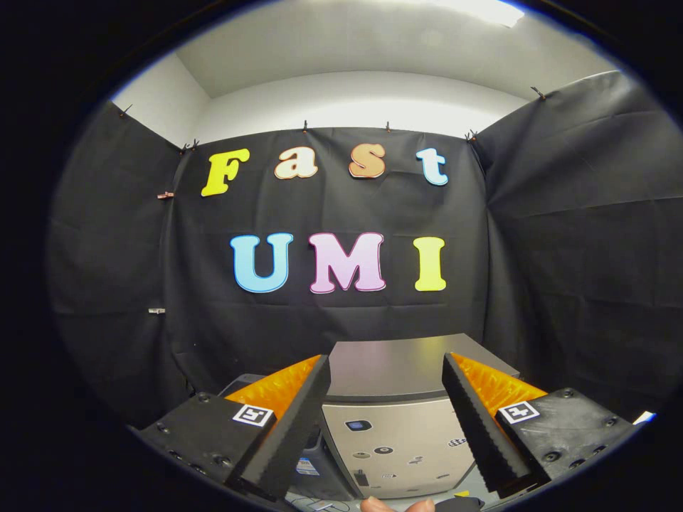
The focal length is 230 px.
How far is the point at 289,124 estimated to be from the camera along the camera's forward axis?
1.204 m

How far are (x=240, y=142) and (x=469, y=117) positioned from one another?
5.100 ft

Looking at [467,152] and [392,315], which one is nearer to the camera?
[392,315]

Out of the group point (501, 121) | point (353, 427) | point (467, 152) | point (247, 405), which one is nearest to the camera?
point (247, 405)

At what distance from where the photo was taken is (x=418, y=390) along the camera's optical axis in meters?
0.305

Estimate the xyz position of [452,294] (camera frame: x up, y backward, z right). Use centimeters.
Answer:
(-20.8, -100.2, 52.4)

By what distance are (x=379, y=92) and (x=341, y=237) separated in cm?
126.2

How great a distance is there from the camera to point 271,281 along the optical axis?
100.7cm

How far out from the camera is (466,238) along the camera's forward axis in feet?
3.467

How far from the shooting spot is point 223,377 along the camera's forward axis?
2.972 ft

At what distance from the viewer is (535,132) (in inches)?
26.77

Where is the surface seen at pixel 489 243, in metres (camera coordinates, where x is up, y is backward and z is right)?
(0.084, -1.045, 0.770)

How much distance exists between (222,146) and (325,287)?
1168mm

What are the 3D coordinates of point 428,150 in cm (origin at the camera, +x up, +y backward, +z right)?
(72.2, -116.8, 47.6)

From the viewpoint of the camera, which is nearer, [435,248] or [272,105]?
[435,248]

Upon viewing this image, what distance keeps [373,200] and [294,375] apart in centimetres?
107.3

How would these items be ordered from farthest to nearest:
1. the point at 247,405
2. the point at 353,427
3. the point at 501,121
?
the point at 501,121 → the point at 353,427 → the point at 247,405

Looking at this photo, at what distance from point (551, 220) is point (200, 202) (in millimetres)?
1711

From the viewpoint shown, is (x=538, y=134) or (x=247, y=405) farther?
(x=538, y=134)

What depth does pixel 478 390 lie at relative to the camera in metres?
0.080

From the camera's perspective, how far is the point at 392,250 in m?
1.043

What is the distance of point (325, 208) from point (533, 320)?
45.13 inches

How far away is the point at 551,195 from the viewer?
664 mm
